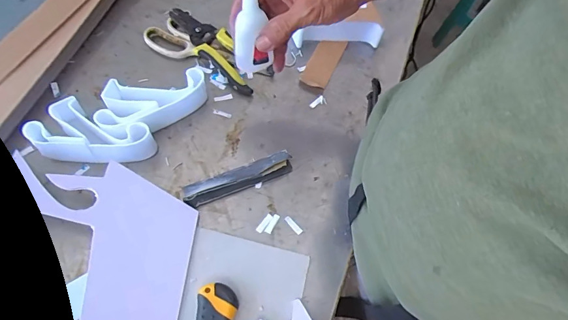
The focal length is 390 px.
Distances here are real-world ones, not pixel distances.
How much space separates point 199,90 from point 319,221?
22.1 centimetres

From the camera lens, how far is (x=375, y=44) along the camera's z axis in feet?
1.94

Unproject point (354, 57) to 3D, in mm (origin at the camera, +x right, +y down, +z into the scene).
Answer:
(106, -153, 583)

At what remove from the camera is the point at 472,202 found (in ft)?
0.77

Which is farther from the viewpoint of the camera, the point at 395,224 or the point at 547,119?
the point at 395,224

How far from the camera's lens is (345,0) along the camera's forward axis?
0.39 meters

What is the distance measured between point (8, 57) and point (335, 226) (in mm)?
457

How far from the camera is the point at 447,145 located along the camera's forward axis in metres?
0.25

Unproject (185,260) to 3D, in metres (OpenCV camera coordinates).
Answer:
(-0.106, 0.109, 0.421)

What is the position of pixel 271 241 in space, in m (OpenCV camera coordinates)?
(-0.014, 0.092, 0.443)

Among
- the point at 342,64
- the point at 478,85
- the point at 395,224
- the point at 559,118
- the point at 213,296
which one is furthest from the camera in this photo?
the point at 342,64

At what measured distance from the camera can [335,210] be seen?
1.540ft

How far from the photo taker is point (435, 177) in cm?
25.9

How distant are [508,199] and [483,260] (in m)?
0.04

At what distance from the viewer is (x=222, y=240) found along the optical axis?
17.26 inches

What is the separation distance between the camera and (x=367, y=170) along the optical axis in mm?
350

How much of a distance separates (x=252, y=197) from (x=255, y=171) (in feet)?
0.10

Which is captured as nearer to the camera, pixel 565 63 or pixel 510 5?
pixel 565 63

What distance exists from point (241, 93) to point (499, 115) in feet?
1.18

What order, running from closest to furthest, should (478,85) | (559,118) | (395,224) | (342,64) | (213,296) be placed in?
(559,118)
(478,85)
(395,224)
(213,296)
(342,64)

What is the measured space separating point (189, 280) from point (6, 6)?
503 mm

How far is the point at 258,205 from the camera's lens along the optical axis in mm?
463

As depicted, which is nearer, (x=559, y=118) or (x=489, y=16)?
(x=559, y=118)
